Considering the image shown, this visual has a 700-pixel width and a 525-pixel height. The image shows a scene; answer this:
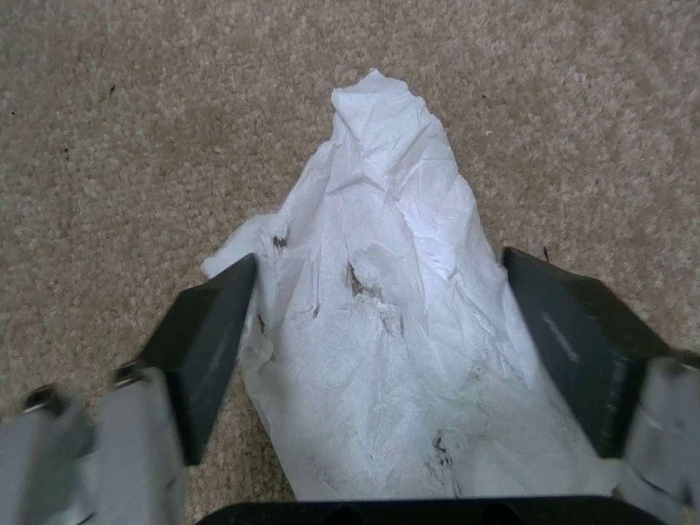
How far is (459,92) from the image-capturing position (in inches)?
5.68

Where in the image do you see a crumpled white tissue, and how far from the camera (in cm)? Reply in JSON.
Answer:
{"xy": [386, 308], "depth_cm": 12.0}

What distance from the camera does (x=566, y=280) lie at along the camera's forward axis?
102mm

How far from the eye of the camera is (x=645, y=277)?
128 mm

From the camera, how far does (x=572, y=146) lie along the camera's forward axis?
0.139m

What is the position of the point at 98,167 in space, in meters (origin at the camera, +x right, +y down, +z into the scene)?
(-0.103, -0.029, 0.142)

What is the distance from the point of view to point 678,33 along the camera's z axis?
0.483ft

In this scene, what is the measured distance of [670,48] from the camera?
0.146m

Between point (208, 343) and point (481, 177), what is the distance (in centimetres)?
10.6

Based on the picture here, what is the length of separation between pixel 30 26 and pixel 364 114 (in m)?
0.154

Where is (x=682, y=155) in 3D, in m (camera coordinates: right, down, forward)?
(0.129, -0.031, 0.137)

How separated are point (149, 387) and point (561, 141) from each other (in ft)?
0.499

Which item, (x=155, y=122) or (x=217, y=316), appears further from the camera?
(x=155, y=122)

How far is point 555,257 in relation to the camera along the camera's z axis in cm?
13.0

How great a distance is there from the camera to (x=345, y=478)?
11.1 cm

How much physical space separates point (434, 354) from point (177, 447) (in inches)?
3.00

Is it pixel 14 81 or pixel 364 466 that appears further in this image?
pixel 14 81
